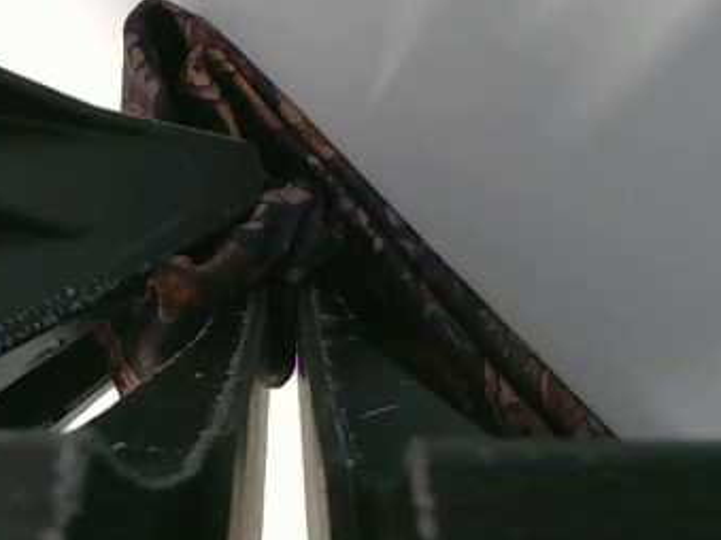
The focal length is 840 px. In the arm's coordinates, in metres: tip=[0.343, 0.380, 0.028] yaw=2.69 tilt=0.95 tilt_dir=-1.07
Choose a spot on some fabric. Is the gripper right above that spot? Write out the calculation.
Fabric: at (315, 220)
Going straight down, the gripper lands at: (317, 272)
Gap right in the picture ~ 0.009 m
Gap up in the picture ~ 0.016 m
Picture right, in the arm's axes = (cos(yaw), sin(yaw)) = (cos(2.69), sin(2.69)) = (-0.900, 0.436)
Picture up, in the arm's axes = (-sin(yaw), cos(yaw)) = (-0.436, -0.900)
Move = gap right * picture right + gap up * picture up = 0.009 * (-0.900, 0.436) + 0.016 * (-0.436, -0.900) = (-0.015, -0.010) m
New position = tip + move = (0.343, 0.380) + (-0.015, -0.010) = (0.328, 0.370) m
Length of the move = sqrt((-0.015)**2 + (-0.010)**2) = 0.018 m
Lined up (within 0.02 m)? 0.018 < 0.02, so yes
